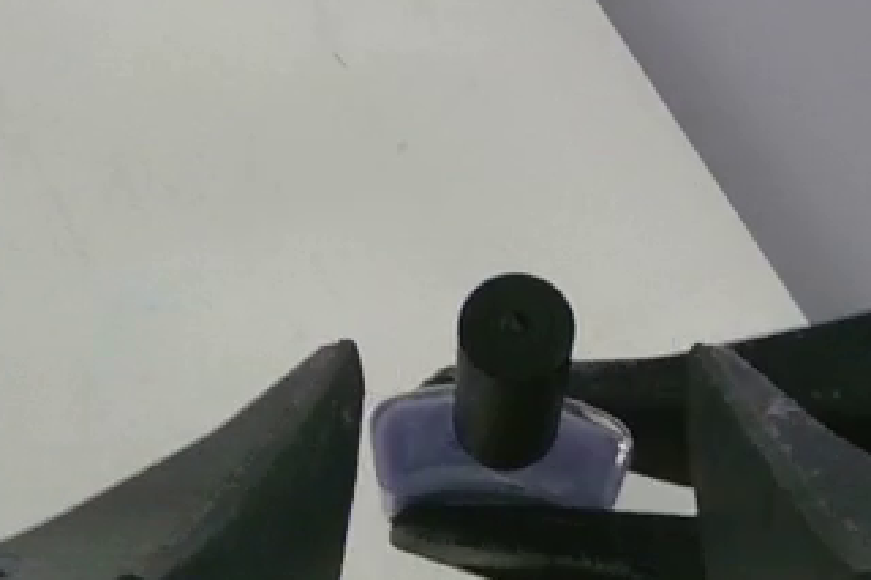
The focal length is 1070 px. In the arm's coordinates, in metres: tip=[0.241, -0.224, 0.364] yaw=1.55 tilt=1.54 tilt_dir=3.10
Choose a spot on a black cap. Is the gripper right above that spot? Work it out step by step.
Black cap: pixel (518, 322)
Spot straight below the gripper: (445, 423)
Gap right in the picture ≈ -0.011 m, after correcting for the viewing angle (in raw pixels, the point is right of the landing spot)
Gap up in the picture ≈ -0.005 m, after correcting for the viewing angle (in raw pixels, the point is above the landing spot)
Picture right, in the arm's axes = (cos(yaw), sin(yaw)) = (cos(1.55), sin(1.55)) = (0.021, 1.000)
Picture up, in the arm's axes = (-sin(yaw), cos(yaw)) = (-1.000, 0.021)
Move = gap right · picture right + gap up · picture up = -0.011 · (0.021, 1.000) + (-0.005) · (-1.000, 0.021) = (0.005, -0.011) m
Target = tip + move = (0.241, -0.224) + (0.005, -0.011) = (0.246, -0.235) m
Distance to move = √(0.005² + (-0.011)²) = 0.012 m
Lined up (within 0.02 m)? 0.012 < 0.02, so yes
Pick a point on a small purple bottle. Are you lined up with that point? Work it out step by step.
Small purple bottle: pixel (494, 437)
Spot straight below the gripper: (445, 423)
Gap right in the picture ≈ 0.000 m
Gap up in the picture ≈ -0.008 m
Picture right, in the arm's axes = (cos(yaw), sin(yaw)) = (cos(1.55), sin(1.55)) = (0.021, 1.000)
Picture up, in the arm's axes = (-sin(yaw), cos(yaw)) = (-1.000, 0.021)
Move = gap right · picture right + gap up · picture up = 0.000 · (0.021, 1.000) + (-0.008) · (-1.000, 0.021) = (0.008, 0.000) m
Target = tip + move = (0.241, -0.224) + (0.008, 0.000) = (0.249, -0.224) m
Distance to move = √(0.008² + 0.000²) = 0.008 m
Lined up (within 0.02 m)? 0.008 < 0.02, so yes
